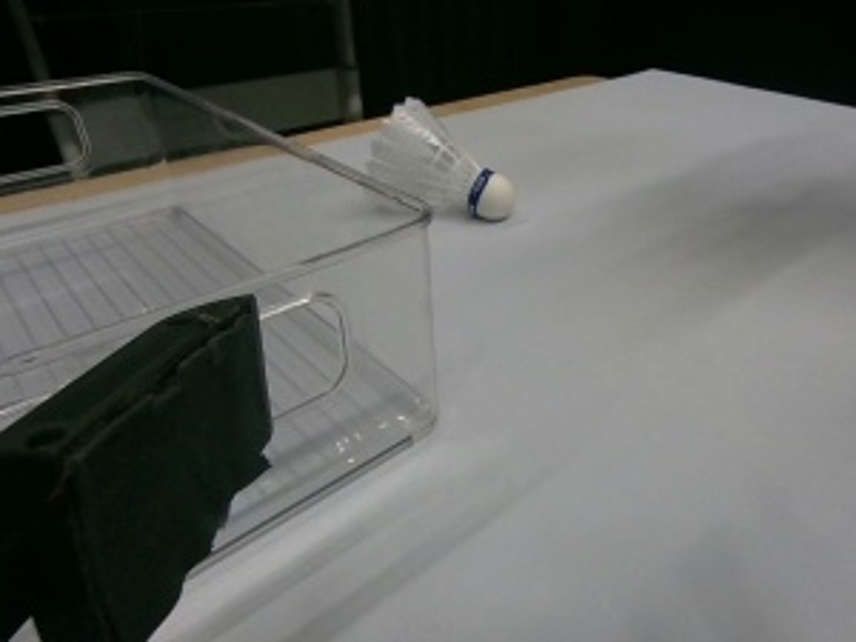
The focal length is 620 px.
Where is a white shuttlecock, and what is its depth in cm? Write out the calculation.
Location: (418, 164)
Edges: (379, 129), (513, 199)
Size in pixels = √((513 − 379)² + (199 − 129)²) = 151 px
Actual size ≈ 8.5 cm
Depth = focal length × actual size / size in pixels = 620 × 8.5 / 151 = 34.9 cm
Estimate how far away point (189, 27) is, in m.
1.361
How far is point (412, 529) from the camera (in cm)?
17.9
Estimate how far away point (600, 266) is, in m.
0.317
